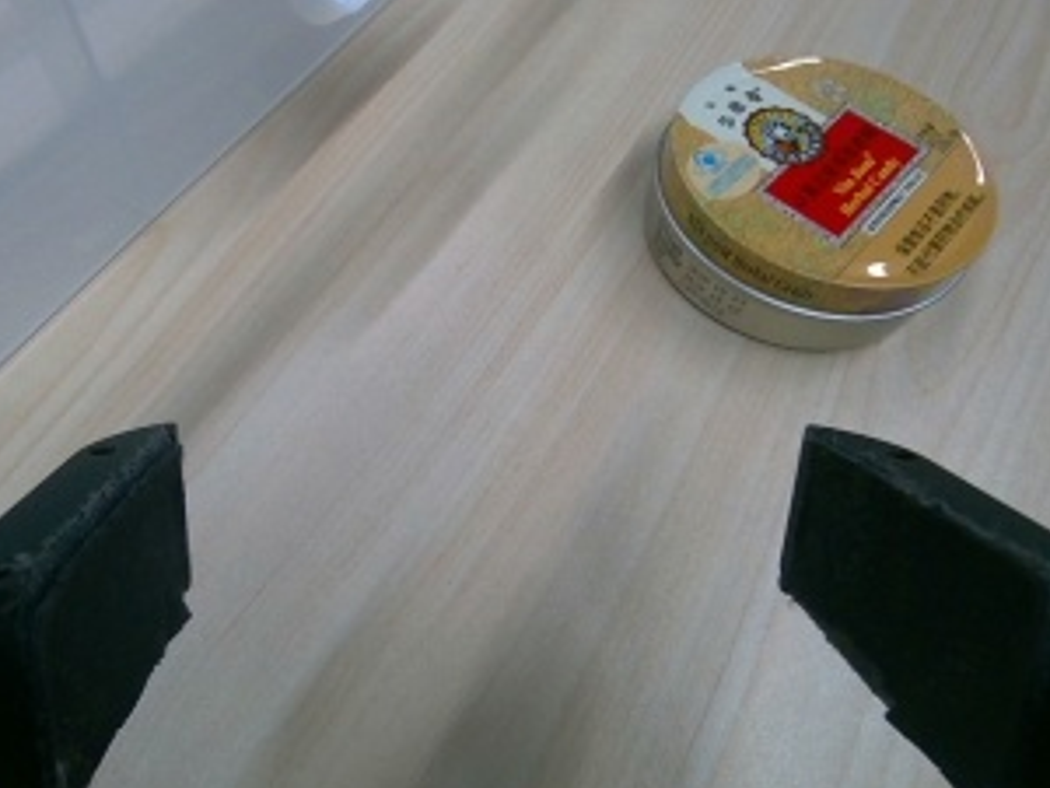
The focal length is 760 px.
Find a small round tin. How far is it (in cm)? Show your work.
Position in the image: (824, 194)
Edges: (665, 129), (956, 275)
Span in the image = sqrt((956 - 665)**2 + (275 - 129)**2) = 326 px
Physical span ~ 6.6 cm
Depth = focal length * physical span / span in the image = 760 * 6.6 / 326 = 15.4 cm
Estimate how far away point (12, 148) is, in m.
0.193
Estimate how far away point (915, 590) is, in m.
0.076
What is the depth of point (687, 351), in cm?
16.9
